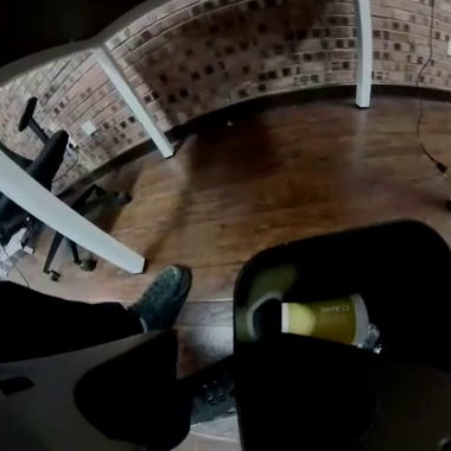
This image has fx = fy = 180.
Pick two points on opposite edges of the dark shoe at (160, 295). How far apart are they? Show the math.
Actual span: about 10.6 cm
Edges: (149, 286), (179, 311)
Apparent span = sqrt((179 - 149)^2 + (311 - 286)^2) = 39 px
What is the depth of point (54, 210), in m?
0.34
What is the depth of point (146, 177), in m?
0.94
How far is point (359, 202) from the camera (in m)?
0.44
